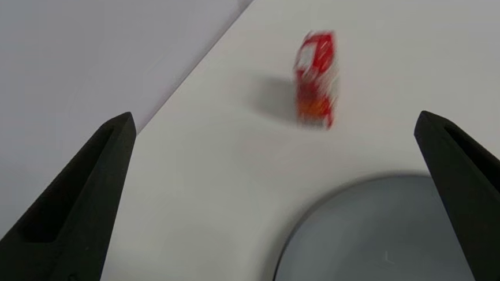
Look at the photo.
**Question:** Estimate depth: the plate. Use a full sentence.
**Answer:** The distance from the camera to the plate is 12.0 inches.

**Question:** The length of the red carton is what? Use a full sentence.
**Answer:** Along its longest axis, the red carton measures 3.8 inches.

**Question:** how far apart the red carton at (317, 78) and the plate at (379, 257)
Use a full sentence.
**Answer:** From the red carton to the plate it is 6.4 inches.

